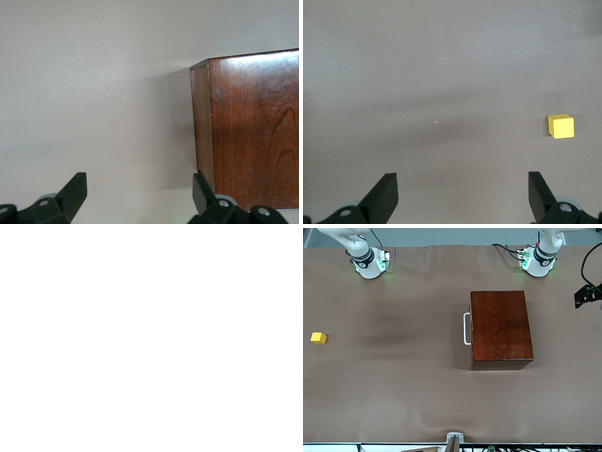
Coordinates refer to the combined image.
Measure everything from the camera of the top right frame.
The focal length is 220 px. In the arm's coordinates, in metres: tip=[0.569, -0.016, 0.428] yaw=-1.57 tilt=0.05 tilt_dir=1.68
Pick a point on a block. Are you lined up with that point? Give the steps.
Block: at (561, 125)
Spot straight below the gripper: (480, 98)
Offset right in the picture: about 0.201 m
Offset up in the picture: about -0.065 m
Picture right, in the arm's axes = (cos(yaw), sin(yaw)) = (cos(-1.57), sin(-1.57)) = (0.001, -1.000)
Picture up, in the arm's axes = (-sin(yaw), cos(yaw)) = (1.000, 0.001)
Move = offset right * picture right + offset up * picture up = 0.201 * (0.001, -1.000) + (-0.065) * (1.000, 0.001) = (-0.065, -0.201) m
Target = tip + move = (0.569, -0.016) + (-0.065, -0.201) = (0.504, -0.217) m
Length of the move = sqrt((-0.065)^2 + (-0.201)^2) = 0.211 m
Lined up (within 0.02 m)? 0.211 >= 0.02, so no
